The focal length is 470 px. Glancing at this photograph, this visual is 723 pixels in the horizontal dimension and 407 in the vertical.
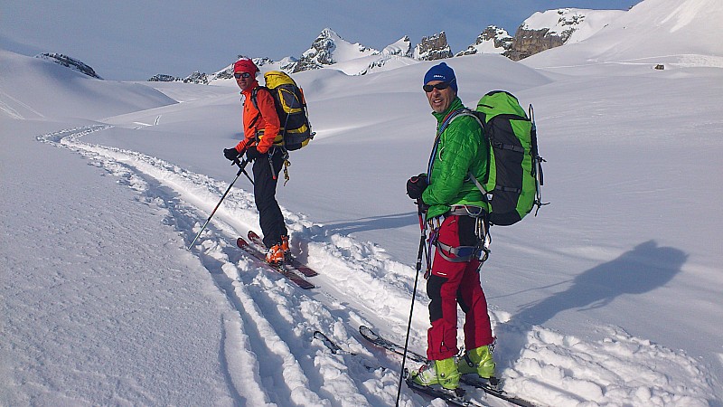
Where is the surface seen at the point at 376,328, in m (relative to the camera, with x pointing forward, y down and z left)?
(4.01, 1.06, -0.13)

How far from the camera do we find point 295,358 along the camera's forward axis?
126 inches

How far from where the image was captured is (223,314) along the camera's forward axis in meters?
3.61

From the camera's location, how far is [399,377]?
332 centimetres

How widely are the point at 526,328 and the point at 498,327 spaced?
0.21 meters

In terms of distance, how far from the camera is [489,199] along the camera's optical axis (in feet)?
9.84

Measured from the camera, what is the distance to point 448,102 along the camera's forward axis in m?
3.01

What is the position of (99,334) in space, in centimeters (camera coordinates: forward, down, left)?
(301, 83, 167)

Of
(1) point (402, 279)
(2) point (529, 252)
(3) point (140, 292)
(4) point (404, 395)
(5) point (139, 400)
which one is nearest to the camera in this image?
(5) point (139, 400)

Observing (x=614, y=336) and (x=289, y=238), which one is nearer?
(x=614, y=336)

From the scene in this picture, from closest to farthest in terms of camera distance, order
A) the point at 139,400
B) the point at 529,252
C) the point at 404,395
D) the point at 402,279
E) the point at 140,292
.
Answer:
the point at 139,400 → the point at 404,395 → the point at 140,292 → the point at 402,279 → the point at 529,252

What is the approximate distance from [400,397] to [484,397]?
2.01ft

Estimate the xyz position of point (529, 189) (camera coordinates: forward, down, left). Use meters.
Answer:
(2.93, -0.09, -1.04)

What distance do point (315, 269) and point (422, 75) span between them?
39673 mm

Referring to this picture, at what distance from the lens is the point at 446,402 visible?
10.2 ft

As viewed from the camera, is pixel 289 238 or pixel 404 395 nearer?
pixel 404 395

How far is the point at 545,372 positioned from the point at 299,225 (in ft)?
13.0

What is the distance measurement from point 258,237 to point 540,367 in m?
3.92

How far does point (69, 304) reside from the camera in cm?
333

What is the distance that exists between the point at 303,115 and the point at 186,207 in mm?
3113

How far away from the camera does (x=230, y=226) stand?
6.67m

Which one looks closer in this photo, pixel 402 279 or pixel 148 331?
pixel 148 331

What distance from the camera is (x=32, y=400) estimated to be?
2.30 meters
